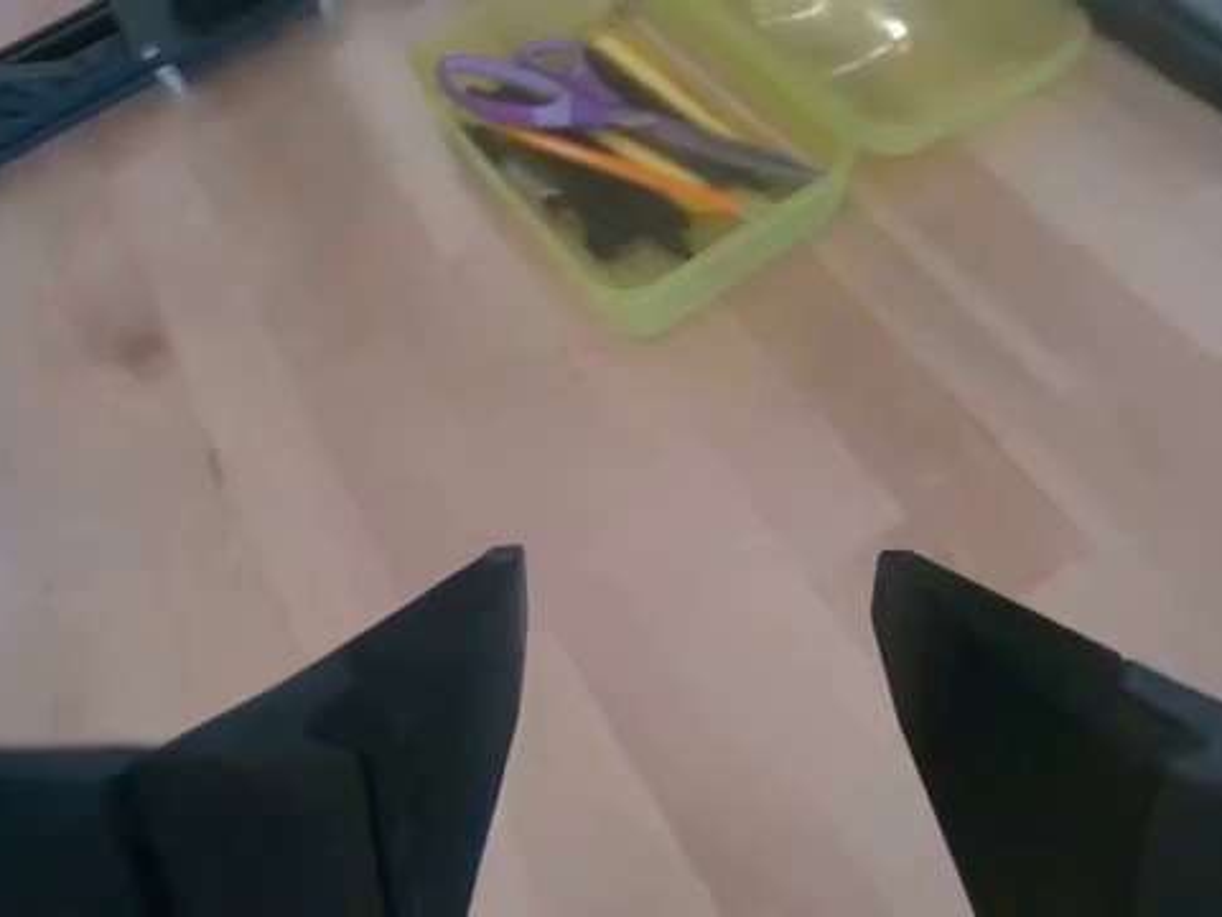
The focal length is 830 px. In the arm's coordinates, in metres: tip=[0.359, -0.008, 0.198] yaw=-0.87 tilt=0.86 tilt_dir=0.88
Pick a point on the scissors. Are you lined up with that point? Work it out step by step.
Scissors: pixel (581, 103)
Spot straight below the gripper: (772, 778)
Gap right in the picture: about -0.073 m
Gap up in the picture: about 0.330 m
Picture right, in the arm's axes = (cos(yaw), sin(yaw)) = (cos(-0.87), sin(-0.87)) = (0.645, -0.764)
Picture up, in the arm's axes = (-sin(yaw), cos(yaw)) = (0.764, 0.645)
Move = gap right * picture right + gap up * picture up = -0.073 * (0.645, -0.764) + 0.330 * (0.764, 0.645) = (0.205, 0.269) m
New position = tip + move = (0.359, -0.008) + (0.205, 0.269) = (0.564, 0.261) m
Distance to move = sqrt(0.205^2 + 0.269^2) = 0.338 m
Lined up (within 0.02 m)? 0.338 >= 0.02, so no
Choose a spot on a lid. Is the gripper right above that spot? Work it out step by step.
Lid: pixel (915, 64)
Spot straight below the gripper: (772, 778)
Gap right in the picture: about 0.098 m
Gap up in the picture: about 0.338 m
Picture right, in the arm's axes = (cos(yaw), sin(yaw)) = (cos(-0.87), sin(-0.87)) = (0.645, -0.764)
Picture up, in the arm's axes = (-sin(yaw), cos(yaw)) = (0.764, 0.645)
Move = gap right * picture right + gap up * picture up = 0.098 * (0.645, -0.764) + 0.338 * (0.764, 0.645) = (0.321, 0.143) m
New position = tip + move = (0.359, -0.008) + (0.321, 0.143) = (0.680, 0.135) m
Distance to move = sqrt(0.321^2 + 0.143^2) = 0.351 m
Lined up (within 0.02 m)? 0.351 >= 0.02, so no
